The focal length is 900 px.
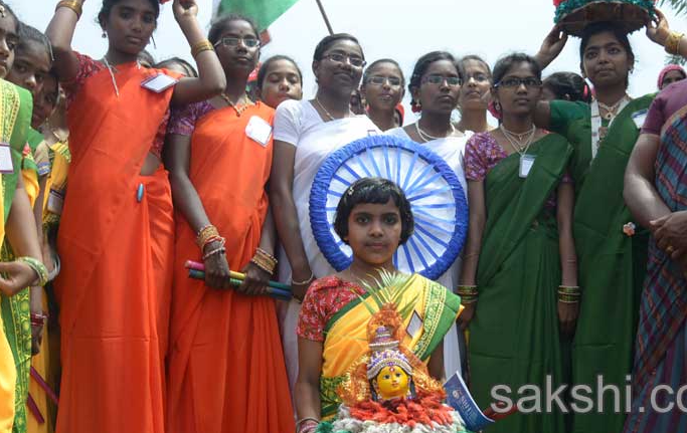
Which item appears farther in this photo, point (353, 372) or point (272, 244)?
point (272, 244)

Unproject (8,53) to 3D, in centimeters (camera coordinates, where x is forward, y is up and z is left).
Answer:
(427, 78, 160)

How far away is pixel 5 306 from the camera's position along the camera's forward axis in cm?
381

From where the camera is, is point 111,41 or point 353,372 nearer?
point 353,372

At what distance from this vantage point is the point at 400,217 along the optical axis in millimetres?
4135

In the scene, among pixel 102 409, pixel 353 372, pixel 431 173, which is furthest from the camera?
pixel 431 173

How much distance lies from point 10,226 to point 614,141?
326cm

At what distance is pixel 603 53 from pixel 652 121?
34.0 inches

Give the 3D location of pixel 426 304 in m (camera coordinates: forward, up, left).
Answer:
(3.96, -0.39, -0.37)

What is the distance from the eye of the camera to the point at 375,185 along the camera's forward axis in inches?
161

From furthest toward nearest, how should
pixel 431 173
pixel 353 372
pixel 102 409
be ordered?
pixel 431 173 → pixel 102 409 → pixel 353 372

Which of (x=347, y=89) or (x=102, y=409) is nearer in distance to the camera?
(x=102, y=409)

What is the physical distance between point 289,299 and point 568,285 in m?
1.59

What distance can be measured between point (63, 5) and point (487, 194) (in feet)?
8.78

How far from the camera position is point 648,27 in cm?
551

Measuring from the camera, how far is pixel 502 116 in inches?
227

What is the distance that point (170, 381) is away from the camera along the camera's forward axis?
4.74 meters

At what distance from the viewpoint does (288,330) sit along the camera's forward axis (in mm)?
5084

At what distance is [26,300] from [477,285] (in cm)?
256

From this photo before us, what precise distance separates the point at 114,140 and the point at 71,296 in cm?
83

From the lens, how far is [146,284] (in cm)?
452

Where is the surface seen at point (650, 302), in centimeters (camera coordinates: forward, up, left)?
(446, -43, -152)

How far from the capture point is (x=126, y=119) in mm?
4698
